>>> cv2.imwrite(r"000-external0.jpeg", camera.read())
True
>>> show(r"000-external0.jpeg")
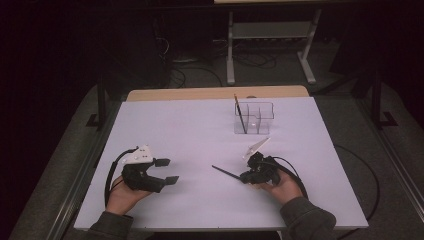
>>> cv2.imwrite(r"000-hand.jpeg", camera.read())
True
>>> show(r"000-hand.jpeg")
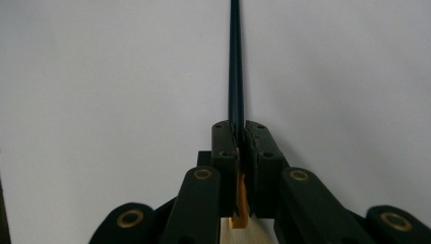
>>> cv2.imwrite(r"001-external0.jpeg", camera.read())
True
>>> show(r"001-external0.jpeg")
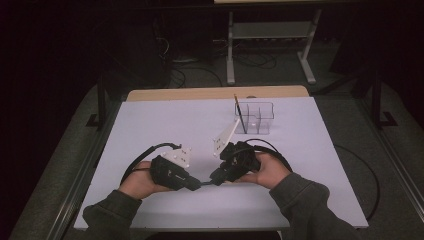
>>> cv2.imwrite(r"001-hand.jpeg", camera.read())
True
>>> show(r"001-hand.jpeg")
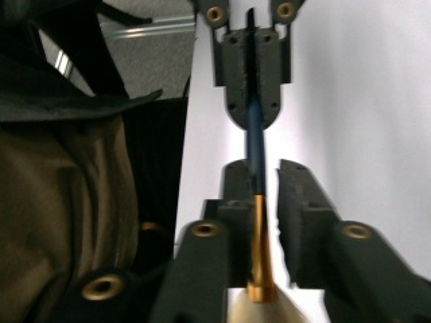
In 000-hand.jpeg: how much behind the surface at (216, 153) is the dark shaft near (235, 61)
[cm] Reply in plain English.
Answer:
Something like 5.2 centimeters.
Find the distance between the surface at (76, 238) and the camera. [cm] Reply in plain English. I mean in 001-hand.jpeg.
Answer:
31.7 centimeters.
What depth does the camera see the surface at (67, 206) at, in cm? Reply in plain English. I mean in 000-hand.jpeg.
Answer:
12.7 centimeters from the camera.
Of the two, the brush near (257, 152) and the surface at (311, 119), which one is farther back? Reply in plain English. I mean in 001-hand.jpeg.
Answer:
The surface at (311, 119) lies farther out.
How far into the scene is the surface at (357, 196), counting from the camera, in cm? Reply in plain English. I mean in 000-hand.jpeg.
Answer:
The depth is 10.0 centimeters.
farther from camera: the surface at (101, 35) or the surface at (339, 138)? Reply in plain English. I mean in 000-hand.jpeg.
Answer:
The surface at (101, 35) lies farther out.
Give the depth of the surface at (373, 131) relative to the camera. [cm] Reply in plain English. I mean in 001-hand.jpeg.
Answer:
22.5 centimeters from the camera.
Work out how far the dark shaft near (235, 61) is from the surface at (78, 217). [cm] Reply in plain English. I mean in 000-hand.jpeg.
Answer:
Looks like 12.5 centimeters.
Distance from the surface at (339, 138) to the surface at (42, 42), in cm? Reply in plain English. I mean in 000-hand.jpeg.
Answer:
Somewhere around 21.1 centimeters.
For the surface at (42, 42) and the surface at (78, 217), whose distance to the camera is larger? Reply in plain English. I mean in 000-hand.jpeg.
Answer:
The surface at (42, 42) is more distant.
